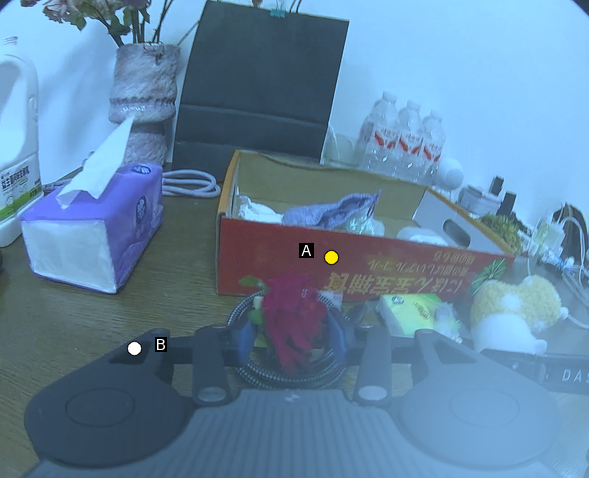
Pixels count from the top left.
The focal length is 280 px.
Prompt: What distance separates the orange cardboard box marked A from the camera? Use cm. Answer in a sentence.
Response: From the viewpoint of this photo, the orange cardboard box marked A is 20.6 centimetres away.

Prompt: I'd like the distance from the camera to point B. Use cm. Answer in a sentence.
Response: Looking through the camera, point B is about 7.8 centimetres away.

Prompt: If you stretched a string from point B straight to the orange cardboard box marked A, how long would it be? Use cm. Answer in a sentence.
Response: The actual distance between point B and the orange cardboard box marked A is close to 15.5 centimetres.

